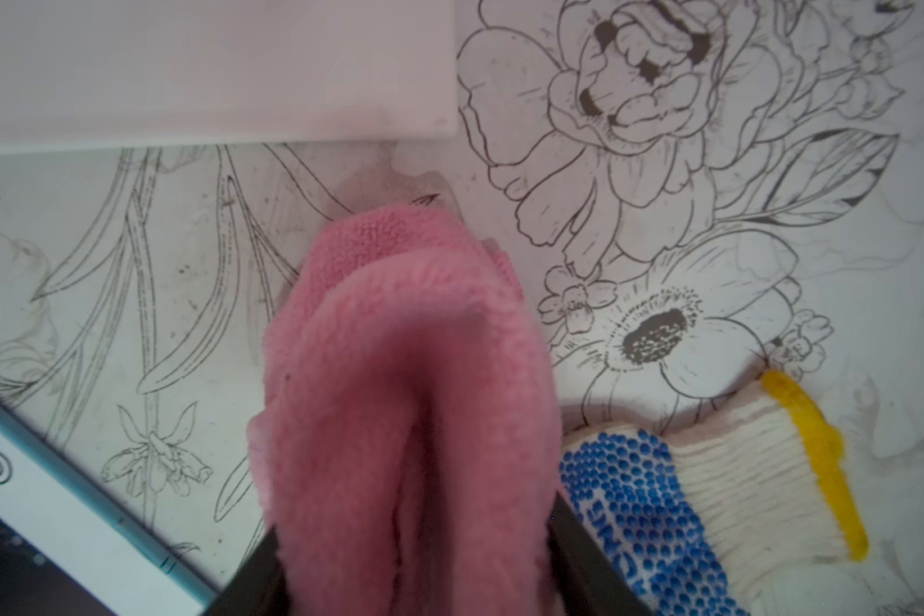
Query: How far does the arm still need to advance before the fingertips are even with the cloth @ (713, 504) in inches? Just the number.
Result: 0.9
Query: The gripper must shift which way to line up with the cloth @ (713, 504), left or right?
Result: right
Query: In the robot's wrist image, does the tool tip move up or down to aim at the cloth @ (713, 504)?
Result: down
